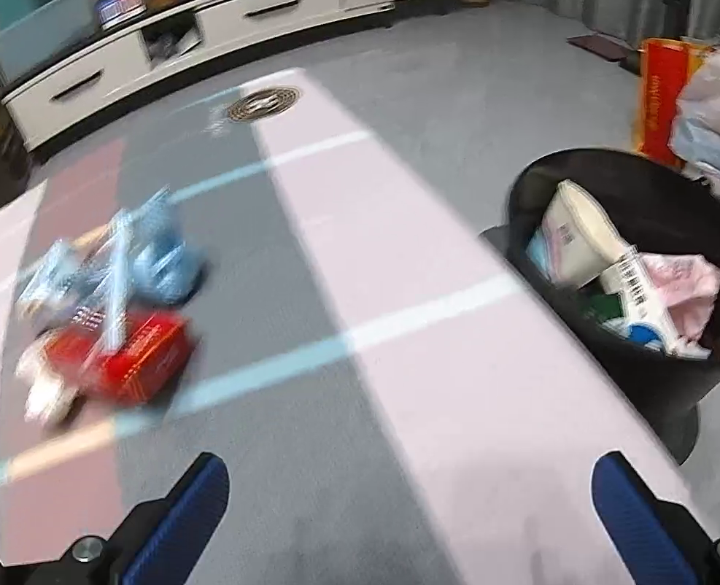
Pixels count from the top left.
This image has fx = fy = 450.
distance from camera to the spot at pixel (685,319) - 32.2 centimetres
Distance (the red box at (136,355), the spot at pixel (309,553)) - 13.8 centimetres
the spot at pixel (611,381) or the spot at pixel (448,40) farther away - The spot at pixel (448,40)
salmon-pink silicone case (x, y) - No salmon-pink silicone case visible
